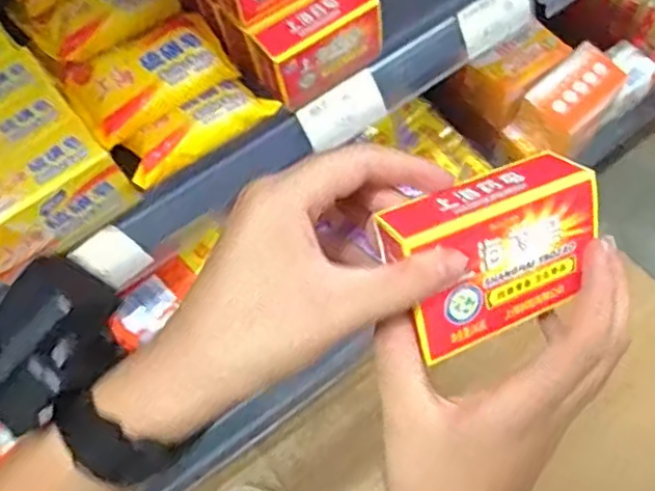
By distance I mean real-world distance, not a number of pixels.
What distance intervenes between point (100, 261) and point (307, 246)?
0.29 metres

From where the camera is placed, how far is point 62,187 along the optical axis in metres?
0.44

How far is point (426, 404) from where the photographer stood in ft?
0.86

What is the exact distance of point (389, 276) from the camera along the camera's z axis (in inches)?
9.65

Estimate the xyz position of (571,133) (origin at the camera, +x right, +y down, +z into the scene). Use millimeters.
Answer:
(272, -125, 705)

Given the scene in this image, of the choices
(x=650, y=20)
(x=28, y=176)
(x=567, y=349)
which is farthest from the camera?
(x=650, y=20)

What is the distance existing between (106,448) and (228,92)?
0.29 m

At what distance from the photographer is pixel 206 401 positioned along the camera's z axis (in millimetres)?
251

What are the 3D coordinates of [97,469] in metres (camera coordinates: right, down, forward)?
(-0.083, 0.082, 0.266)

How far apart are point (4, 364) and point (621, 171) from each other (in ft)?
2.94

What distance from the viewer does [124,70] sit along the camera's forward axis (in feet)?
1.55

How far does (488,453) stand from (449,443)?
0.050 ft

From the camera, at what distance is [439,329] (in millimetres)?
271

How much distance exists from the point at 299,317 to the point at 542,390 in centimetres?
9.5

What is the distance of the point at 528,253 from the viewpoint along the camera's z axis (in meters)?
0.27

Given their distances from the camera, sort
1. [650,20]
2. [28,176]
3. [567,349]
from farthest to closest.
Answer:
[650,20] > [28,176] > [567,349]

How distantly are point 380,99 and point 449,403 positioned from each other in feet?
1.07

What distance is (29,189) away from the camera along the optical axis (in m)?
0.44

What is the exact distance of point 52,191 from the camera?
1.432 ft

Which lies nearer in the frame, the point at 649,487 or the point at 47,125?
the point at 47,125

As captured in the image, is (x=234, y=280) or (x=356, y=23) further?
(x=356, y=23)

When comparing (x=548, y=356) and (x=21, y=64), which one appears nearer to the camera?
(x=548, y=356)

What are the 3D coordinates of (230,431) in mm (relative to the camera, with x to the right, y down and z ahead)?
(-100, 199, 755)
